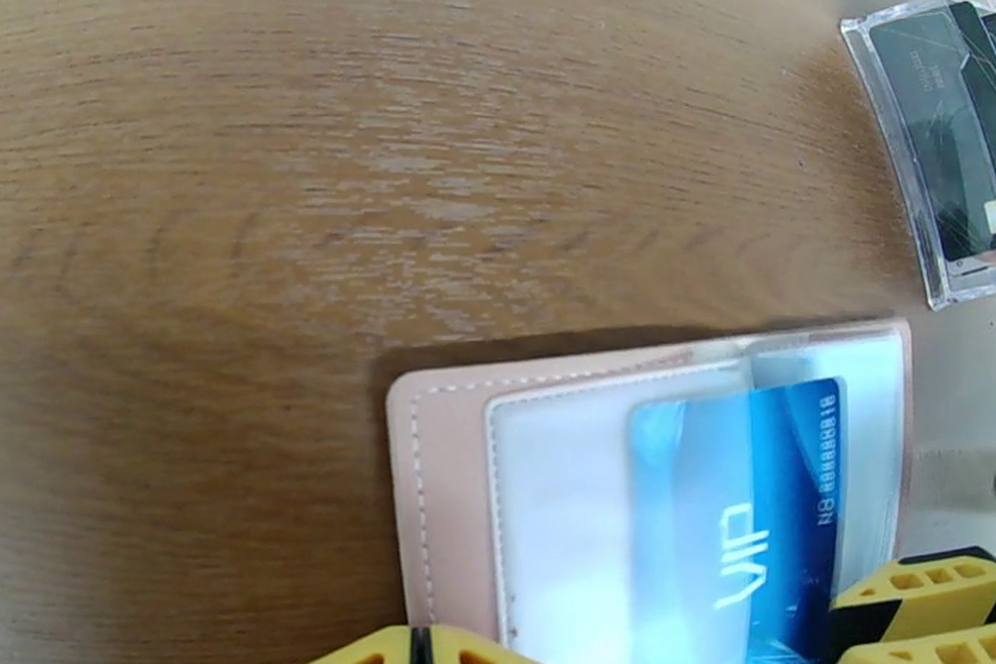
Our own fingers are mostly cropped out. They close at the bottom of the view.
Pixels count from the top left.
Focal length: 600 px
What's the planar correction from the current tool axis to the blue VIP credit card near (733, 474)? 5.3 cm right, 1.8 cm up
What is the remaining forward travel for the fingers to reach the blue VIP credit card near (733, 474)? 1.7 cm
